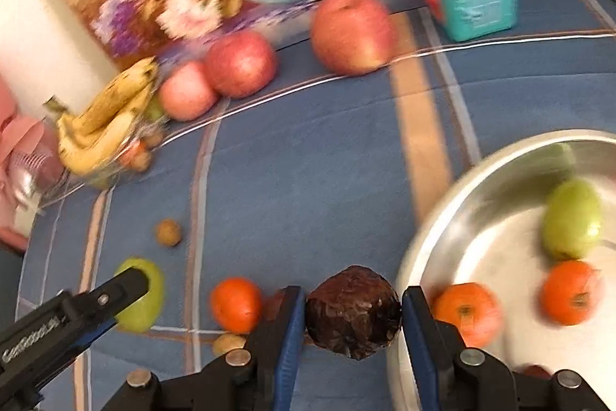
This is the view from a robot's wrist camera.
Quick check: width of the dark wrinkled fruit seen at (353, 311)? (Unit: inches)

About 1.4 inches

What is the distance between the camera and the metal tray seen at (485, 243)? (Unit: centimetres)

About 19.0 centimetres

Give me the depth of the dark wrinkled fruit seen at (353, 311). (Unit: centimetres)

About 10.9 centimetres

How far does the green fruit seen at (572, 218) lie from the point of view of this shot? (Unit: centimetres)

About 15.0 centimetres

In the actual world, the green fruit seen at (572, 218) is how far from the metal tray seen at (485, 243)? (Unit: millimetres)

About 57 millimetres

